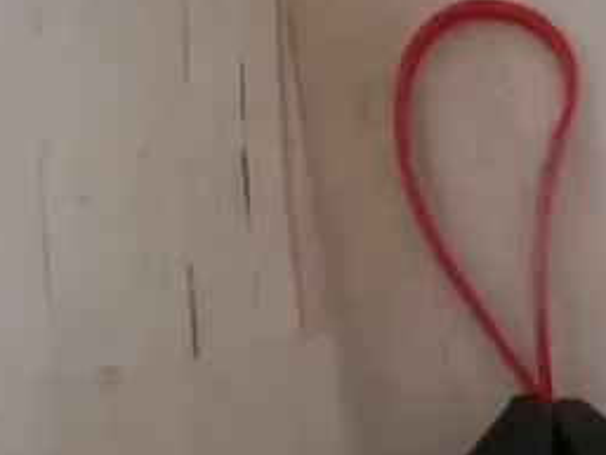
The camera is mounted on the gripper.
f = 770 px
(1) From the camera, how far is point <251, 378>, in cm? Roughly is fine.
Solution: That's 12 cm.
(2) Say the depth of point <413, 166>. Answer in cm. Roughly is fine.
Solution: 12 cm from the camera.
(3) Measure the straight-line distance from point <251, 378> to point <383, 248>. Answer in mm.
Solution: 28 mm
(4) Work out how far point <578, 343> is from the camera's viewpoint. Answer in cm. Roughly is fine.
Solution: Around 11 cm.
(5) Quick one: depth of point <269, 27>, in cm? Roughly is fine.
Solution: Close to 13 cm.
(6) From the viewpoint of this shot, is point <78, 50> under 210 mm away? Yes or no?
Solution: yes
